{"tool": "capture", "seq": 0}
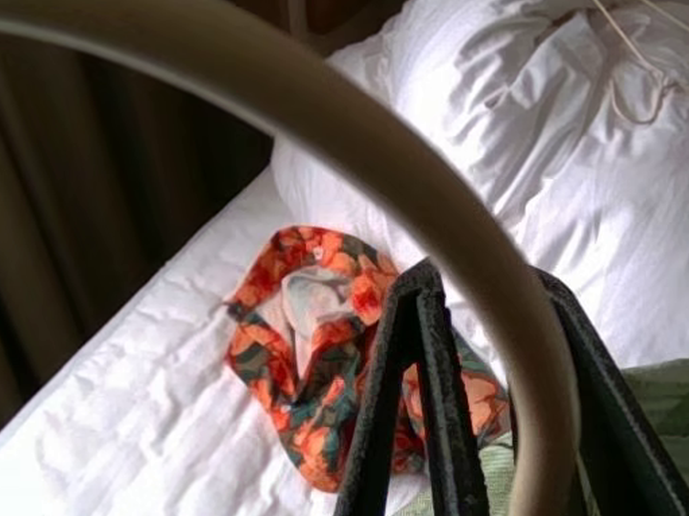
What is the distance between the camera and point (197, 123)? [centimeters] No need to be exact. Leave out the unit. 210
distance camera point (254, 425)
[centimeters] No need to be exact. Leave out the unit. 104
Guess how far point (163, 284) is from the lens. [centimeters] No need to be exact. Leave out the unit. 127
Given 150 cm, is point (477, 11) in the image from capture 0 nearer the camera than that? Yes
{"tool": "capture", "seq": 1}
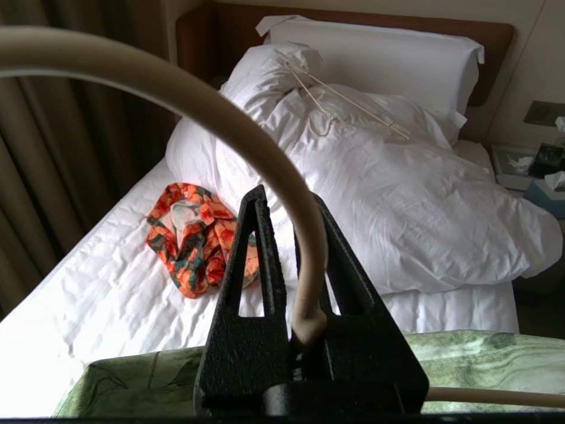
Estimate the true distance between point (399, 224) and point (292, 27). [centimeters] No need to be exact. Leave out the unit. 80
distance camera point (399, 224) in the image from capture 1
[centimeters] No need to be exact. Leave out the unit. 90
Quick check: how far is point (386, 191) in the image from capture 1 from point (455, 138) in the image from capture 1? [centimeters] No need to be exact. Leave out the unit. 58
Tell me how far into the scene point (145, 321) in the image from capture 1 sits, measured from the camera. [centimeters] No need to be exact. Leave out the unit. 89
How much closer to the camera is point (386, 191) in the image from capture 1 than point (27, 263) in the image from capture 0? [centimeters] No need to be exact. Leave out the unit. 82
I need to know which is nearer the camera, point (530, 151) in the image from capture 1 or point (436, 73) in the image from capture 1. point (436, 73) in the image from capture 1
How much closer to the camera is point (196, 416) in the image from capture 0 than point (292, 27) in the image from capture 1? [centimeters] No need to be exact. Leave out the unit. 24
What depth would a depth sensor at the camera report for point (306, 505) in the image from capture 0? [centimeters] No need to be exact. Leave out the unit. 95
